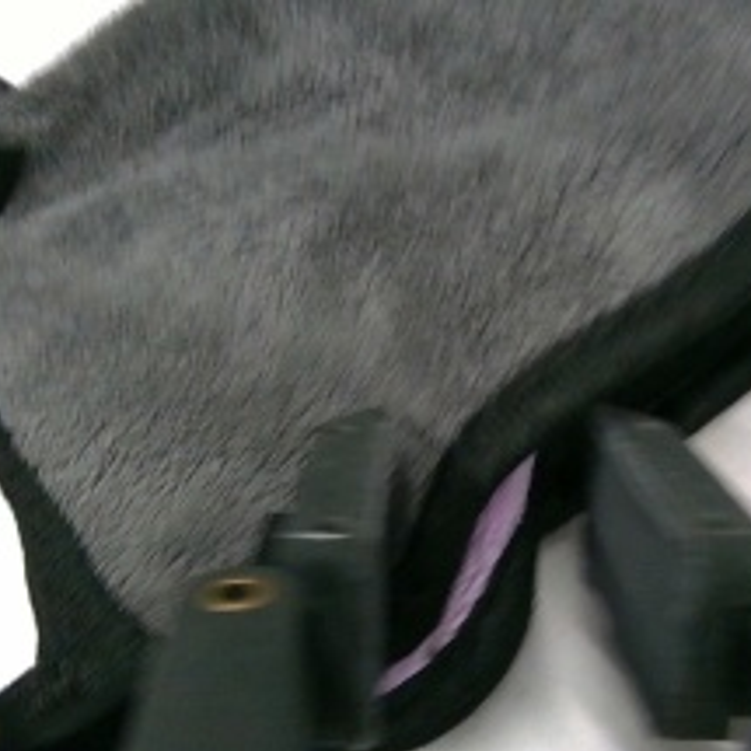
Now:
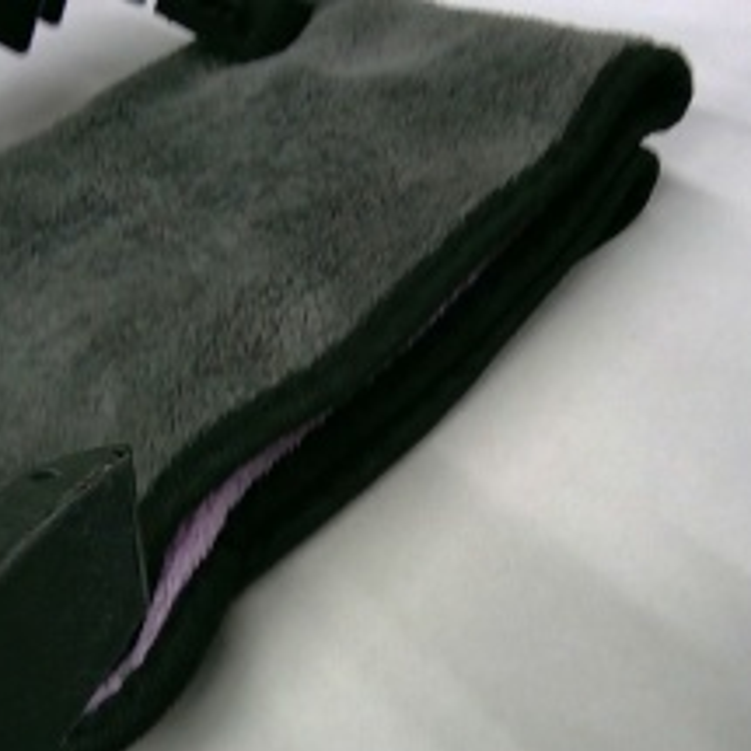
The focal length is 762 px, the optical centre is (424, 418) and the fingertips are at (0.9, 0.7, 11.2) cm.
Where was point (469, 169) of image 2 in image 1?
out of view
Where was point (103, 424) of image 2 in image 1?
[373, 336]
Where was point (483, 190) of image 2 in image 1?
out of view
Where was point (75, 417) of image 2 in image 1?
[331, 325]
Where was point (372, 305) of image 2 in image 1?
out of view
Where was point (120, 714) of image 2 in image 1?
[415, 701]
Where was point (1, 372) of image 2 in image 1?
[214, 260]
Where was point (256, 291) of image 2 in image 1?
[584, 172]
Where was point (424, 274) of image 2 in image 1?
out of view
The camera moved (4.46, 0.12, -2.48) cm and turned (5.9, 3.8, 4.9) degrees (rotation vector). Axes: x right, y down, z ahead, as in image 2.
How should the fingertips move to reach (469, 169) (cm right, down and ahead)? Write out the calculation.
In image 1: out of view, so can't triangulate
Depth by eye ~ 15.7 cm
Right of the camera = (x - centre x) * depth / focal length = (469 - 424) * 15.7 / 762 = 0.9 cm
Down from the camera = (y - centre y) * depth / focal length = (169 - 418) * 15.7 / 762 = -5.1 cm
From the fingertips = (right, down, depth) - fingertips = (0.9, -5.1, 15.7) - (0.9, 0.7, 11.2) = (0.0, -5.8, 4.5) cm
Is that point where the fingertips would close? no
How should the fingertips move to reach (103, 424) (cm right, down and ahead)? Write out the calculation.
In image 1: (373, 336)
Lens distortion: small
Corrected for the turn = (373, 336) rotated by (-5.9, -3.8, -4.9) degrees = (319, 421)
Disparity in x = 319 - 103 = 216 px
Pixels from centre = 319 - 424 = -105 px
Depth = (focal length * move right - pixels from centre * move ahead) / disparity = (762 * 4.46 - (-105) * (-2.48)) / 216 = (3398.52 - 260.4) / 216 = 3138.12 / 216 = 14.5 cm
Right of the camera = (x - centre x) * depth / focal length = (103 - 424) * 14.5 / 762 = -6.1 cm
Down from the camera = (y - centre y) * depth / focal length = (424 - 418) * 14.5 / 762 = 0.1 cm
From the fingertips = (right, down, depth) - fingertips = (-6.1, 0.1, 14.5) - (0.9, 0.7, 11.2) = (-7.0, -0.6, 3.3) cm
Is that point where the fingertips would close? no
